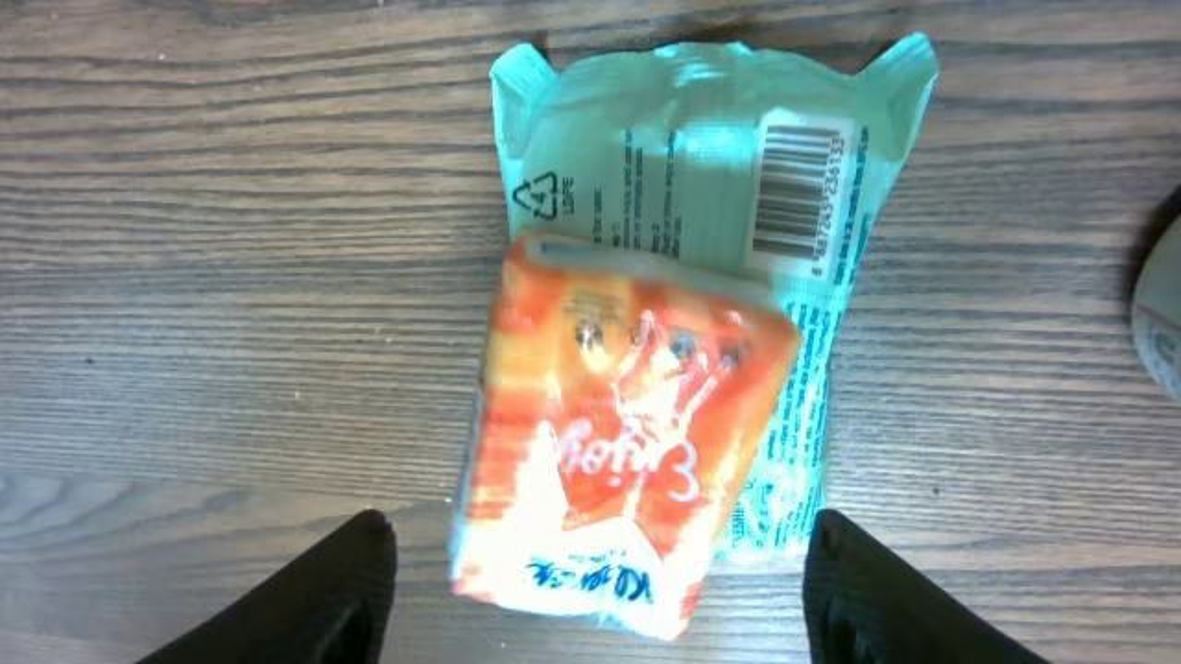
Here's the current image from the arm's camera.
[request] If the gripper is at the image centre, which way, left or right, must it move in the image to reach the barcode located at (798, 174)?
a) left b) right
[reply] b
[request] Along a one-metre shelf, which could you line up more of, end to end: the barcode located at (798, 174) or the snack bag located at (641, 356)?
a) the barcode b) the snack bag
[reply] a
